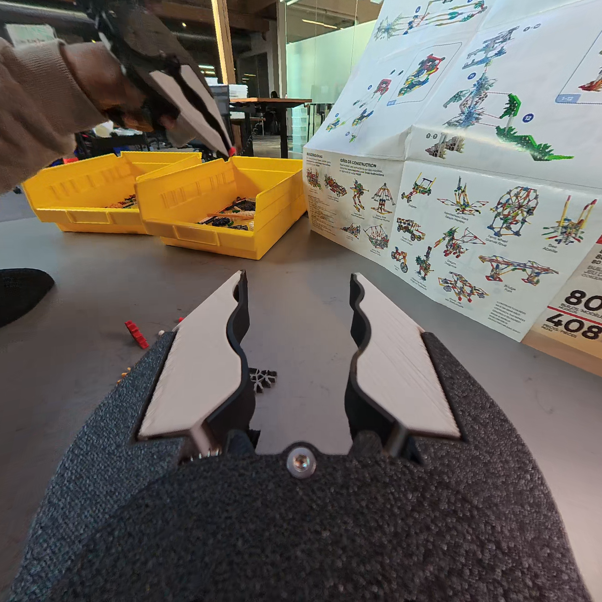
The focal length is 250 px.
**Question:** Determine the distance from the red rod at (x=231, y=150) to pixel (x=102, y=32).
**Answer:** roughly 14.7 cm

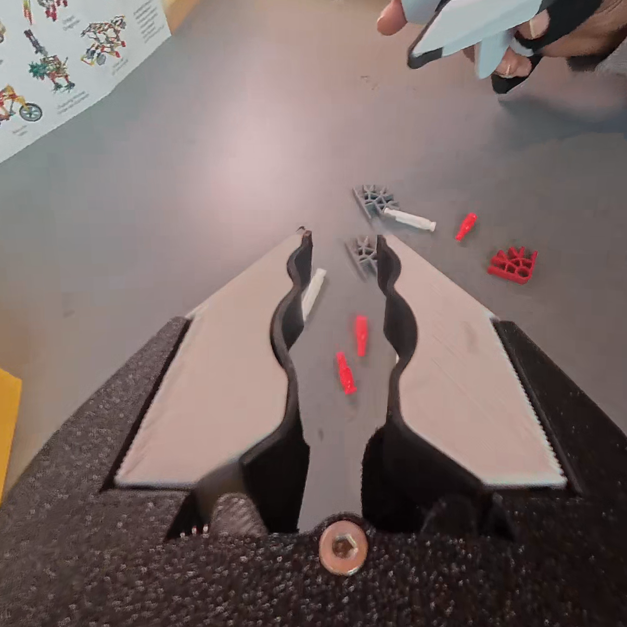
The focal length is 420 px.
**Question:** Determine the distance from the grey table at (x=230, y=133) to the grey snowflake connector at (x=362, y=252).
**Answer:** roughly 14.7 cm

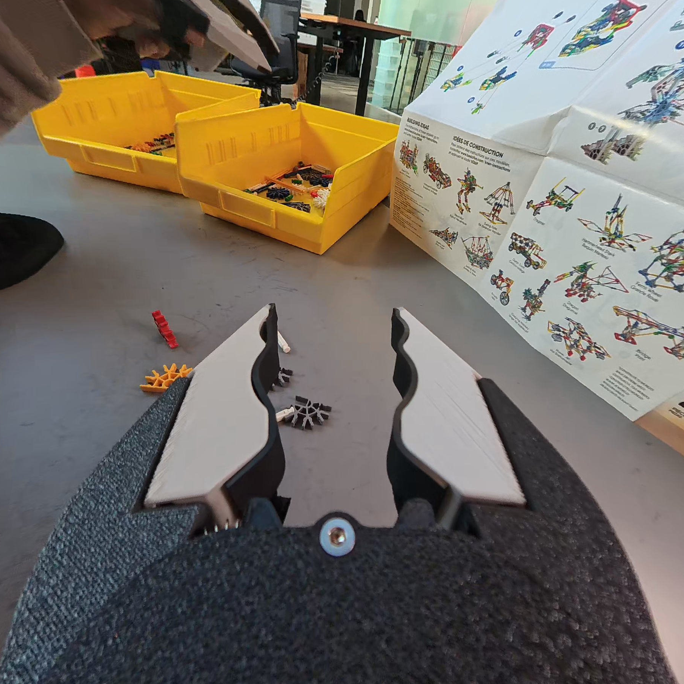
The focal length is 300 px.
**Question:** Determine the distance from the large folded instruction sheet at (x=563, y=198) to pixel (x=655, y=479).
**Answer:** roughly 22.5 cm

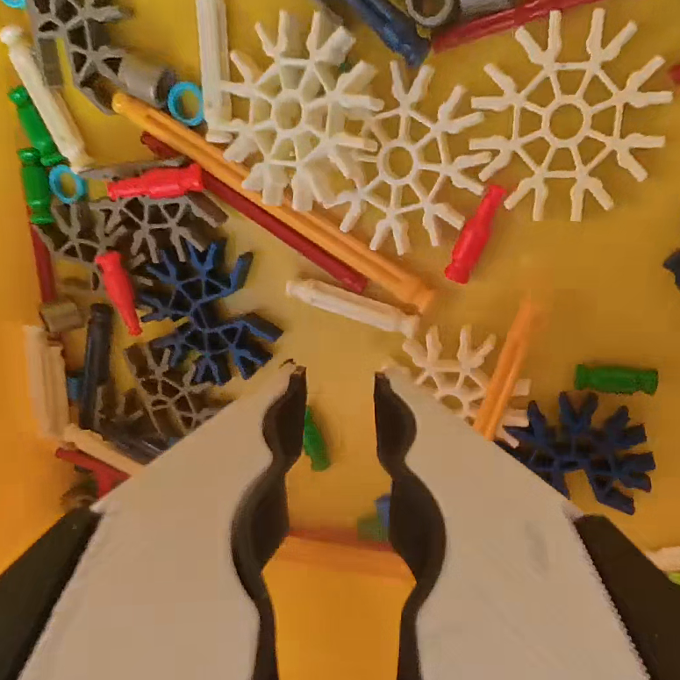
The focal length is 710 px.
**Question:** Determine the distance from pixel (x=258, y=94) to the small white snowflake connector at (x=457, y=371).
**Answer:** roughly 7.5 cm

